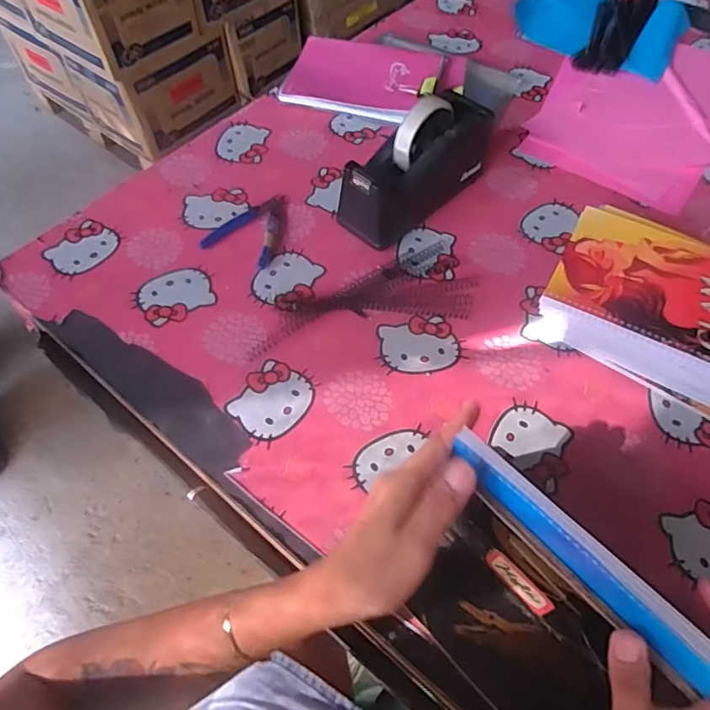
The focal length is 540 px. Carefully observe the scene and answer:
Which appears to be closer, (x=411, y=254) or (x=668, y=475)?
(x=668, y=475)

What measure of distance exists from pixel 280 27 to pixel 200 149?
165.7 cm

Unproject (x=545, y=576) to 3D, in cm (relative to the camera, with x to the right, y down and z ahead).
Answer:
(12.6, 14.6, 35.2)

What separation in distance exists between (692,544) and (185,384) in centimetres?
49.3

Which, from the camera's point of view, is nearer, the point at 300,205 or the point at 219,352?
the point at 219,352

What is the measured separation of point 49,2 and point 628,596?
2.173 m

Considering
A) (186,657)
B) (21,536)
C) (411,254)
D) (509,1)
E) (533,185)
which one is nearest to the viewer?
(186,657)

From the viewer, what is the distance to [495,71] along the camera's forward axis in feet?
2.779

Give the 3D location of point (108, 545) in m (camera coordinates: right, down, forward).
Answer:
(-0.607, 0.471, 1.358)

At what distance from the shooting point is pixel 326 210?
68.7 centimetres

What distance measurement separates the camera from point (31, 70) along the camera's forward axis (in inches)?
88.29

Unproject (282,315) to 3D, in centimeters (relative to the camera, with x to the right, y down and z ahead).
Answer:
(-7.8, -4.3, 59.1)

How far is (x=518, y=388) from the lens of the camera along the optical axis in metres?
0.542

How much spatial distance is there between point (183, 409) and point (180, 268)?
0.187 m

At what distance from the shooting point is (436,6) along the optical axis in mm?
968

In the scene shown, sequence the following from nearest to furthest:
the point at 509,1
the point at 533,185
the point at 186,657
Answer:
the point at 186,657, the point at 533,185, the point at 509,1

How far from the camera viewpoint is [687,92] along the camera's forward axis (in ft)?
2.626

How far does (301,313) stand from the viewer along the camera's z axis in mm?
592

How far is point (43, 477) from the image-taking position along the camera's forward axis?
146.3cm

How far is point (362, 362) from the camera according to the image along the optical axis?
562 millimetres

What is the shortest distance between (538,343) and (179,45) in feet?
5.861

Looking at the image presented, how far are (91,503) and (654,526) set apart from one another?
1.344 meters
